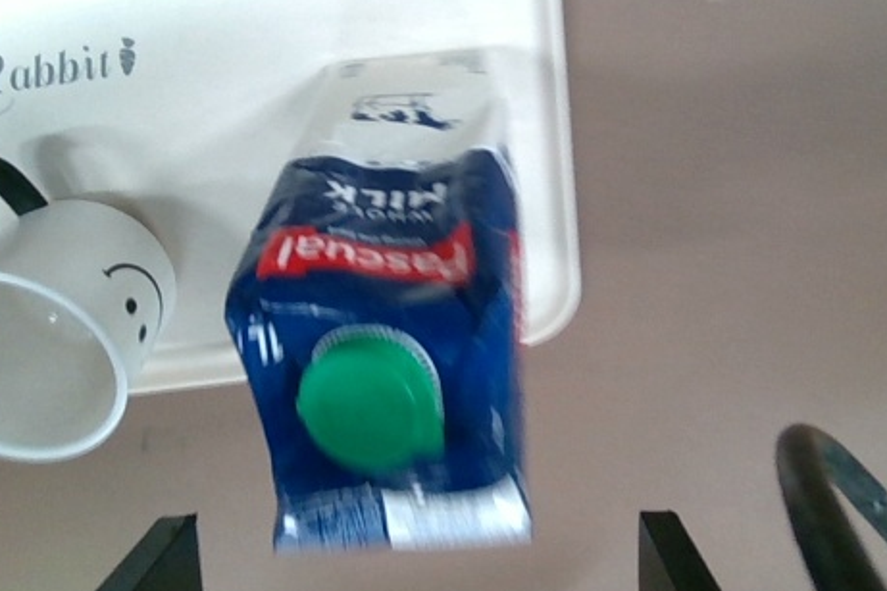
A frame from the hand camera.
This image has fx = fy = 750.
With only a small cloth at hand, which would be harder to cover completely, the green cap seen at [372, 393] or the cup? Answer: The cup.
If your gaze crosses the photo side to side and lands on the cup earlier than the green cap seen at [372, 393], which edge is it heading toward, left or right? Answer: Right.
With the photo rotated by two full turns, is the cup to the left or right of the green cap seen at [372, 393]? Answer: Left.
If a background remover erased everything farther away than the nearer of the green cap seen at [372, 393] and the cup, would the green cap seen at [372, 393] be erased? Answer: No.
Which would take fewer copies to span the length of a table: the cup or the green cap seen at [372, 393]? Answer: The cup.
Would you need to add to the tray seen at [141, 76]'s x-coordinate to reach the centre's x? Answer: Yes.
